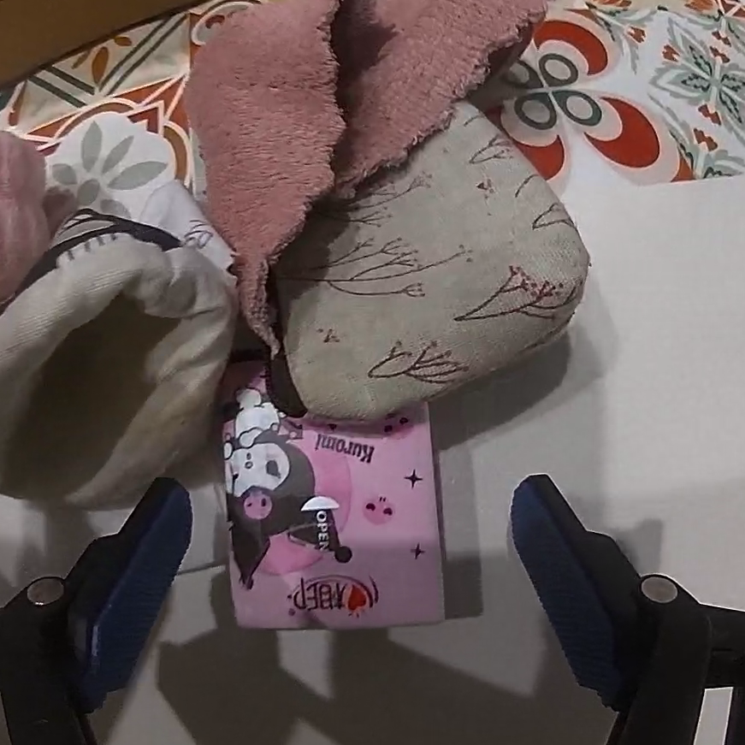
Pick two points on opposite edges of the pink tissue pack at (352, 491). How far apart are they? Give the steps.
Real size ≈ 4.9 cm
Edge pixels: (227, 498), (435, 488)
Apparent size = √((435 - 227)² + (498 - 488)²) = 208 px
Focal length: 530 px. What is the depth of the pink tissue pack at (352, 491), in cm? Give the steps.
Depth = focal length × real size / apparent size = 530 × 4.9 / 208 = 12.5 cm
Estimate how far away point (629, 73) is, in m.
0.18
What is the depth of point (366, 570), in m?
0.11
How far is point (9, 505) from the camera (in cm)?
14.9
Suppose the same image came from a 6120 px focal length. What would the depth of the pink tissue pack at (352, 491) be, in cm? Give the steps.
Depth = focal length × real size / apparent size = 6120 × 4.9 / 208 = 144.2 cm
